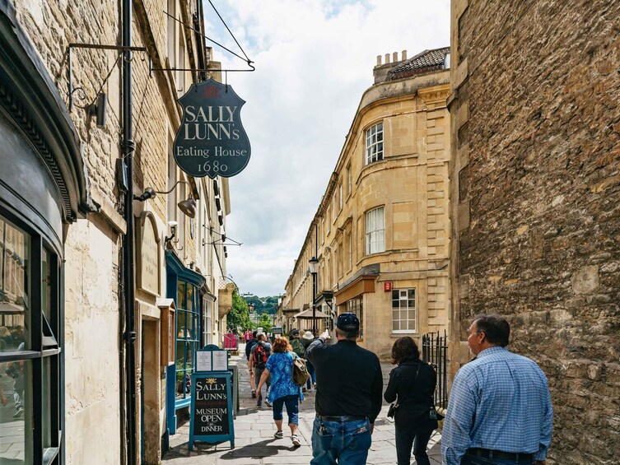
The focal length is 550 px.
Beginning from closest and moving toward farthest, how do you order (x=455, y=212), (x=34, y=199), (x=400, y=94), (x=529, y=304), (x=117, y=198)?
(x=34, y=199)
(x=117, y=198)
(x=529, y=304)
(x=455, y=212)
(x=400, y=94)

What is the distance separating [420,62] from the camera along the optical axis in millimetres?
24304

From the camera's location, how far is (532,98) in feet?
21.9

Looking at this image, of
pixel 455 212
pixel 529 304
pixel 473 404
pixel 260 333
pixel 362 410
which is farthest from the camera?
pixel 260 333

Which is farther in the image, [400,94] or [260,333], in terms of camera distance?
[400,94]

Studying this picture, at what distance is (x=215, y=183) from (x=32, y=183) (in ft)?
66.8

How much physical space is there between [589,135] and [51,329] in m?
5.13

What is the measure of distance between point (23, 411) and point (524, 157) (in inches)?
239

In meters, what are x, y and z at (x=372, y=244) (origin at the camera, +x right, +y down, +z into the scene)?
(2.53, 0.50, 22.43)

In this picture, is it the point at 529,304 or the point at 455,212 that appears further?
the point at 455,212

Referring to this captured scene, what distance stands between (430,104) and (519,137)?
14.7m

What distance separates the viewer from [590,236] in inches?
217

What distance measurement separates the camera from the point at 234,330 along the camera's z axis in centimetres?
5693

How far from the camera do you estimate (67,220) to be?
144 inches

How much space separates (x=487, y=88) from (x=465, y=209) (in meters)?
1.85

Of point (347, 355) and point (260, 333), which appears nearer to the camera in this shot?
point (347, 355)

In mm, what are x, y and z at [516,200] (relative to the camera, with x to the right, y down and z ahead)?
(2621, -407, 7039)

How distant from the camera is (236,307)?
208 feet

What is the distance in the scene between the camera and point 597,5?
5.52 meters

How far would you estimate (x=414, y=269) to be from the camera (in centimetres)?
2074

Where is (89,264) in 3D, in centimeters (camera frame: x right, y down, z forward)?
(-173, 25, 435)

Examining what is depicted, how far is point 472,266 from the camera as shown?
333 inches

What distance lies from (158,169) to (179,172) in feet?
7.95
